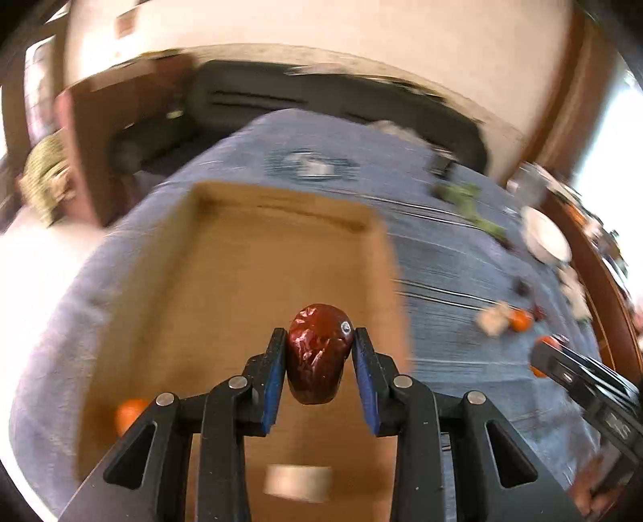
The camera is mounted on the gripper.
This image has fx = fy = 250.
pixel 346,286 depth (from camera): 23 cm
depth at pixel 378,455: 14 cm
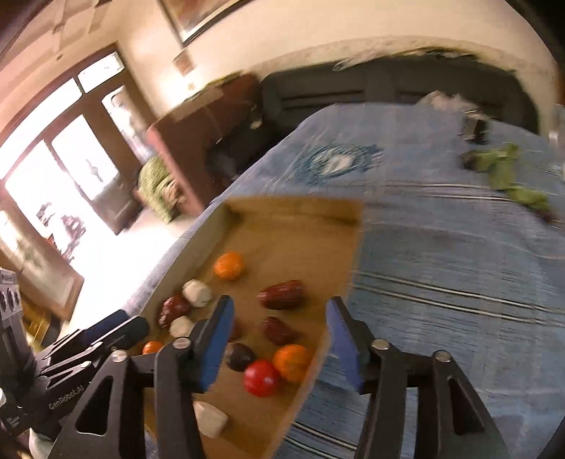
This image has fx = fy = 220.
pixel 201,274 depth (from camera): 27 cm
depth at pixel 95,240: 237 cm
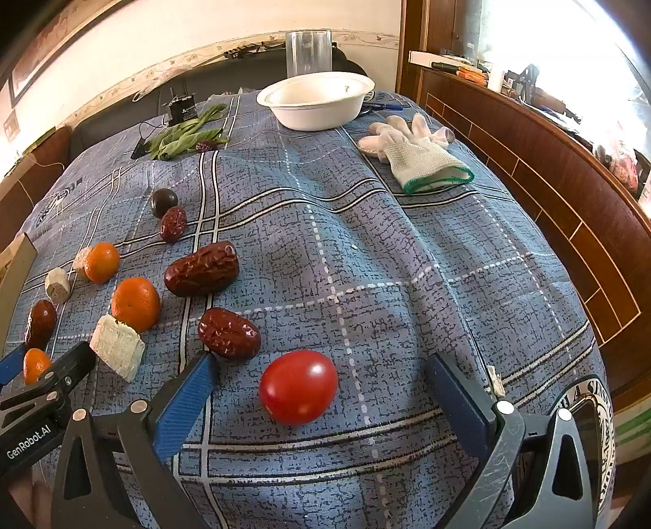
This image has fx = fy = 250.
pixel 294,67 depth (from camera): 31 cm
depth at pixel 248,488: 7 cm
